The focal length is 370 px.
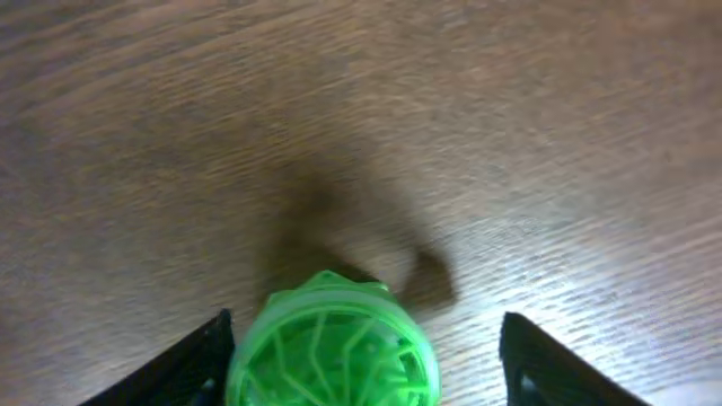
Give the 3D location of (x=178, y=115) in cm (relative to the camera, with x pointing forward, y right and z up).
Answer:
(10.0, -4.9, 2.4)

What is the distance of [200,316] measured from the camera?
106mm

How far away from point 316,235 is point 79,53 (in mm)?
80

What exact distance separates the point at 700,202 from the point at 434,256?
0.087 metres

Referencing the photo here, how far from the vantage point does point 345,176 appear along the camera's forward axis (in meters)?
0.105

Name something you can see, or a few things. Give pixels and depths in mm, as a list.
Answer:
- green round latticed toy [333,352]: 83 mm

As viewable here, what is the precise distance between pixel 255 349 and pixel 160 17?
89 millimetres

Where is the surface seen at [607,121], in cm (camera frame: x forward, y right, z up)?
(11.0, 7.5, 2.4)

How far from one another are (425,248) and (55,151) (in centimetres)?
10.7

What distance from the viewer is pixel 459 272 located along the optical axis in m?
0.111

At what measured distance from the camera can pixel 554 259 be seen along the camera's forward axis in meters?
0.113

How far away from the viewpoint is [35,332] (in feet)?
0.339

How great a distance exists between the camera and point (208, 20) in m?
0.099

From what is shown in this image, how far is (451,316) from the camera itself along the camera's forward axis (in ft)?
0.367

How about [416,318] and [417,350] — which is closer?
[417,350]

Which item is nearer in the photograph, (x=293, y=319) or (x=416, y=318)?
(x=293, y=319)

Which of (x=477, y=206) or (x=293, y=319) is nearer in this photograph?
(x=293, y=319)

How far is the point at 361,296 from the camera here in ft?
0.283
